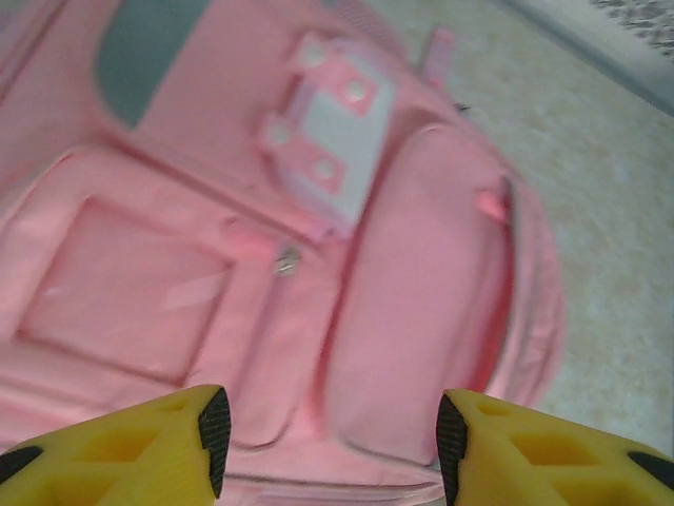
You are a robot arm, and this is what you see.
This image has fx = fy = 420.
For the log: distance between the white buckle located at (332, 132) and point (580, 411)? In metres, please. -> about 0.458 meters
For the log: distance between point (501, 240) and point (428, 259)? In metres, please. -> about 0.071 meters
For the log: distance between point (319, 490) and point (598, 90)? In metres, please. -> about 0.606 meters
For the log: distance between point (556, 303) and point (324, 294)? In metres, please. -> about 0.232 meters
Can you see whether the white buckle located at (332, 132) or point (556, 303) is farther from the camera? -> point (556, 303)
